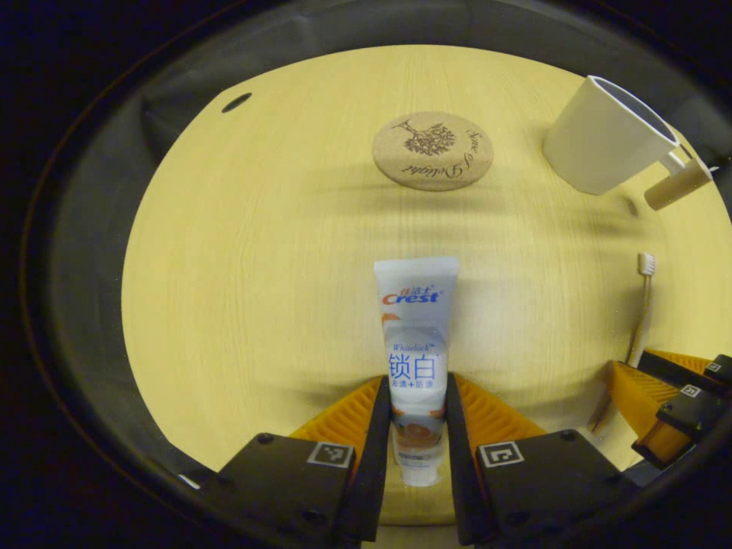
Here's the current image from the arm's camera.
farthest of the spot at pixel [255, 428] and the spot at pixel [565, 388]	the spot at pixel [255, 428]
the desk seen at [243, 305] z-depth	15.5 cm
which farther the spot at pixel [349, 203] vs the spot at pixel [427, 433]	the spot at pixel [349, 203]
